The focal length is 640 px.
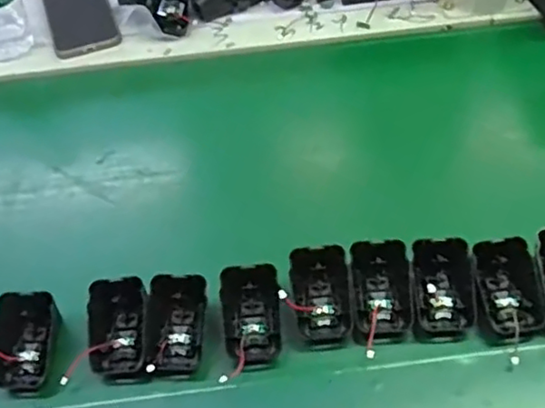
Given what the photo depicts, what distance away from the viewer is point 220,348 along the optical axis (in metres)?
0.483

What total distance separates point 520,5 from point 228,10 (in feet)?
1.125

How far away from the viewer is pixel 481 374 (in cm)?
46.3

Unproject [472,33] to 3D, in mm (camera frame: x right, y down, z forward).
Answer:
(233, -199, 751)

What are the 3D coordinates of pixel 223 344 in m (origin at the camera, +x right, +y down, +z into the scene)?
(-0.037, 0.105, 0.484)

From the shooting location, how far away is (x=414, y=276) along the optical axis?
49.2 centimetres

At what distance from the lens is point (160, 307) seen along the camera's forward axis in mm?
484

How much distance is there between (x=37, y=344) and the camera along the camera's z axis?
1.629ft

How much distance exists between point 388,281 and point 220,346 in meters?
0.141

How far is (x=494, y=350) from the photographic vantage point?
0.473 m

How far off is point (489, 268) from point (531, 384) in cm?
9.0

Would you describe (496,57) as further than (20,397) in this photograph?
Yes

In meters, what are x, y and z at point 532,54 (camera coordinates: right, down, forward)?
(0.304, -0.174, 0.753)

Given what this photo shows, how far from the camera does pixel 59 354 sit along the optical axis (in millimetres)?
506

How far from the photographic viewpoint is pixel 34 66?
0.737 metres

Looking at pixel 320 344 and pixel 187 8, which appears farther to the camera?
pixel 187 8

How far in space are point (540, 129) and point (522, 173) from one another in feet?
0.217

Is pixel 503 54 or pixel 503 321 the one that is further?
pixel 503 54

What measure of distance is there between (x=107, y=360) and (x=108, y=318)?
0.032 meters

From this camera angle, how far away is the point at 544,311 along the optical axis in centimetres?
47.8

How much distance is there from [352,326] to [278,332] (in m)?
0.055
